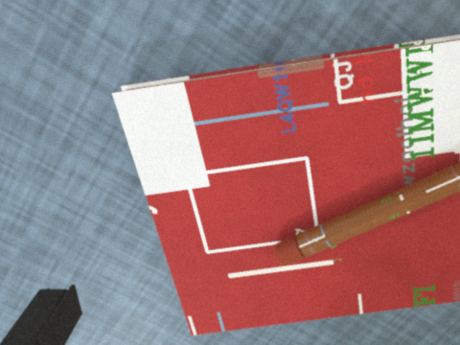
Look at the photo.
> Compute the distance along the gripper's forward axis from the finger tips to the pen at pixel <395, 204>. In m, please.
0.069 m
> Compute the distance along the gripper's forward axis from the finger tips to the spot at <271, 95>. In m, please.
0.079 m
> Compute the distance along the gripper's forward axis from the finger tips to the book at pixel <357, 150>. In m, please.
0.079 m
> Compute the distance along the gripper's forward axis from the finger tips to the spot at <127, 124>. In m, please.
0.078 m
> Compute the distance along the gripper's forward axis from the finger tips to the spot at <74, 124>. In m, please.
0.089 m
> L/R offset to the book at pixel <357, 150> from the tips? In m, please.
right 0.030 m
